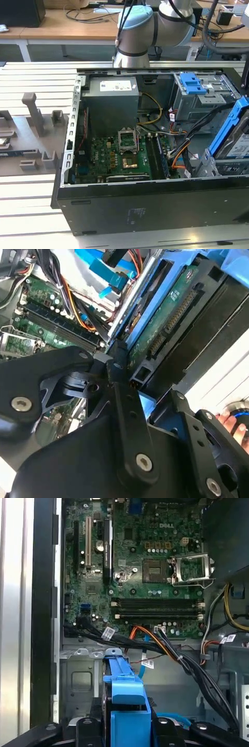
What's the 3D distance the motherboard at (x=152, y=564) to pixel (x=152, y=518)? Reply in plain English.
From the motherboard at (x=152, y=564) to pixel (x=152, y=518) it is 3.2 inches.
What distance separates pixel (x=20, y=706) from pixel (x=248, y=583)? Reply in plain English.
The estimated distance from pixel (x=248, y=583) to pixel (x=20, y=706) is 17.6 inches.
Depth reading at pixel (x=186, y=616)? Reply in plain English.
The z-distance from the camera to pixel (x=186, y=616) is 14.6 inches.
